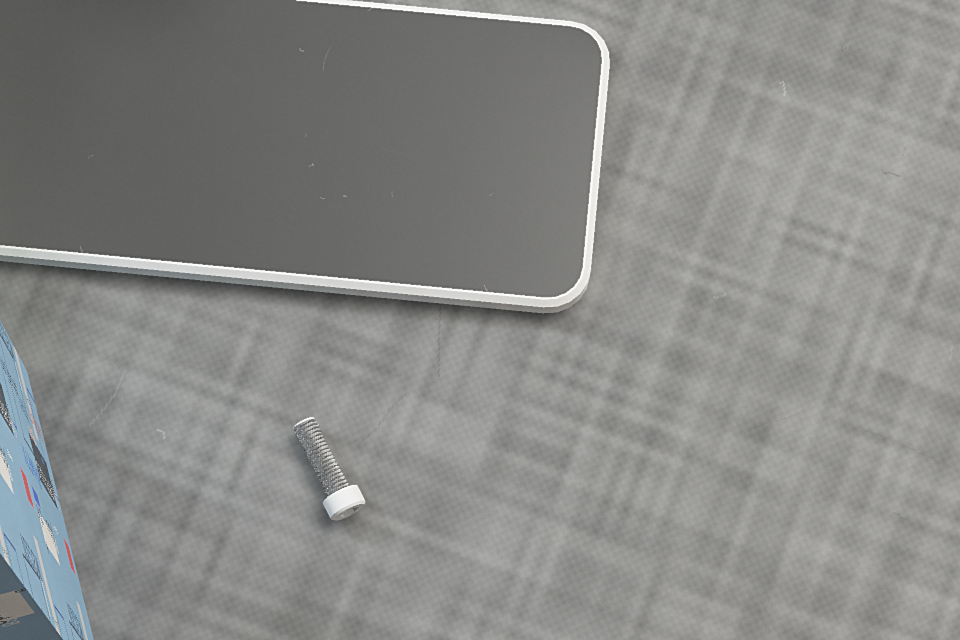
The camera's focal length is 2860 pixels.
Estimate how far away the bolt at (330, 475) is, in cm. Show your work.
Physical size ≈ 2.6 cm
Edges: (302, 420), (350, 515)
Size in the image = sqrt((350 - 302)^2 + (515 - 420)^2) = 106 px
Depth = focal length * physical size / size in the image = 2860 * 2.6 / 106 = 70.2 cm
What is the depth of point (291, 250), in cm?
69.8
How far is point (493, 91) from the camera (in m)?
0.711
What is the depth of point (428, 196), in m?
0.702
